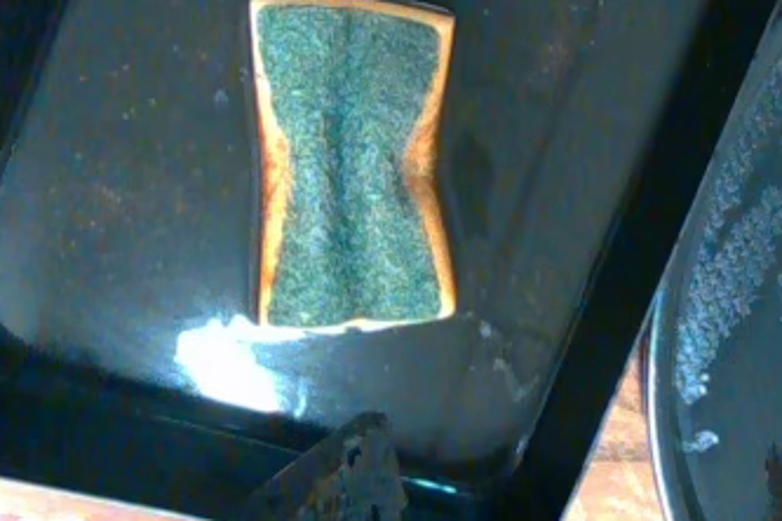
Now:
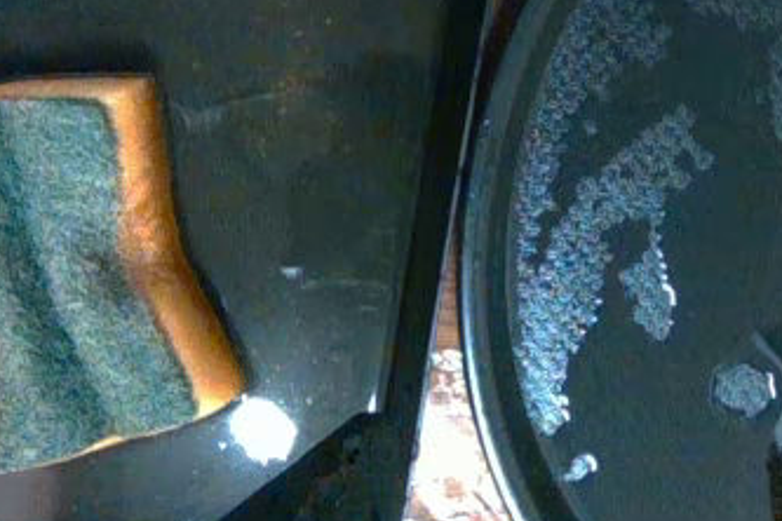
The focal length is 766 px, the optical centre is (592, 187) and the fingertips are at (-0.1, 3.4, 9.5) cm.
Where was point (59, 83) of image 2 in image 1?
[395, 6]
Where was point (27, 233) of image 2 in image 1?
[341, 127]
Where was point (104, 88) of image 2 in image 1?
[435, 18]
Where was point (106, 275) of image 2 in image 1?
[395, 177]
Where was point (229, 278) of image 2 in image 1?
[460, 206]
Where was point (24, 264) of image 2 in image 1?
[335, 152]
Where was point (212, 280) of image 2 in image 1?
[447, 204]
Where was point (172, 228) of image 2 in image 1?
[435, 151]
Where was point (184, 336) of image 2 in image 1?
[437, 245]
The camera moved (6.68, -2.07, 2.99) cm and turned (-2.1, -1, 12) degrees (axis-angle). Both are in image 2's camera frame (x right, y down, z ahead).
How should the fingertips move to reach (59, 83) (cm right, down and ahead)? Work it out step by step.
In image 1: (395, 6)
Lens distortion: small
Without the rotation = (395, 6) rotated by (2.1, 1, -12) degrees = (371, 21)
Parallax in x = 371 - 59 = 312 px
Pixels from centre = 371 - 592 = -221 px
Depth = (focal length * move right - pixels from centre * move ahead) / parallax = (766 * 6.68 - (-221) * 2.99) / 312 = (5116.88 - (-660.79)) / 312 = 5777.67 / 312 = 18.5 cm
Right of the camera = (x - centre x) * depth / focal length = (59 - 592) * 18.5 / 766 = -12.9 cm
Down from the camera = (y - centre y) * depth / focal length = (83 - 187) * 18.5 / 766 = -2.5 cm
Offset = (right, down, depth) - fingertips = (-12.9, -2.5, 18.5) - (-0.1, 3.4, 9.5) = (-12.8, -5.9, 9.0) cm
Between the fingers? no
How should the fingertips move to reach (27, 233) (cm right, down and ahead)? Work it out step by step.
In image 1: (341, 127)
Lens distortion: small
Without the rotation = (341, 127) rotated by (2.1, 1, -12) degrees = (345, 151)
Parallax in x = 345 - 27 = 318 px
Pixels from centre = 345 - 592 = -247 px
Depth = (focal length * move right - pixels from centre * move ahead) / parallax = (766 * 6.68 - (-247) * 2.99) / 318 = (5116.88 - (-738.53)) / 318 = 5855.41 / 318 = 18.4 cm
Right of the camera ~ -13.8 cm
Down from the camera ~ 1.1 cm
Offset = (right, down, depth) - fingertips = (-13.8, 1.1, 18.4) - (-0.1, 3.4, 9.5) = (-13.7, -2.3, 8.9) cm
Between the fingers? no
